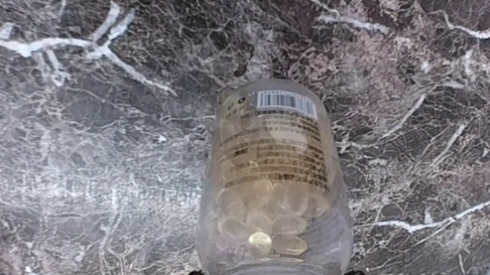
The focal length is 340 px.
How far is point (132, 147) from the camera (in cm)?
17.8
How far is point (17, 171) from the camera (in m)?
0.162
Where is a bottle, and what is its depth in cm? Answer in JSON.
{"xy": [274, 238], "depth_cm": 8.2}
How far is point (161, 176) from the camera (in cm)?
18.7
